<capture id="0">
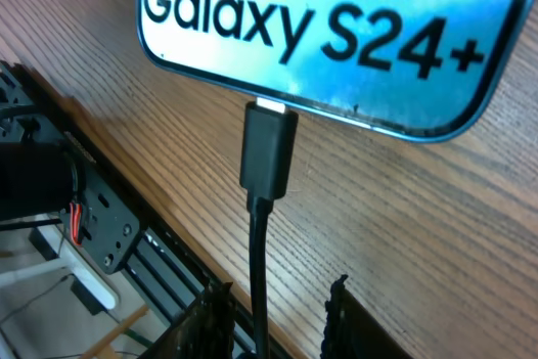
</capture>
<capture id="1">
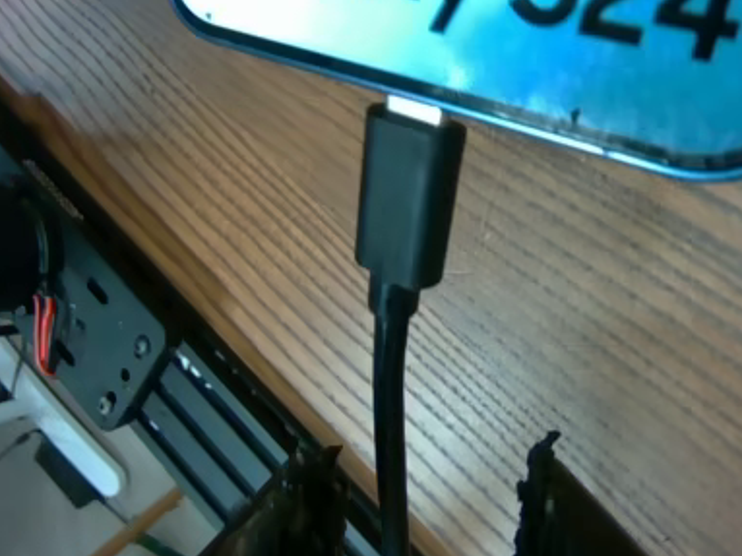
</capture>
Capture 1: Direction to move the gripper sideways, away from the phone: left.
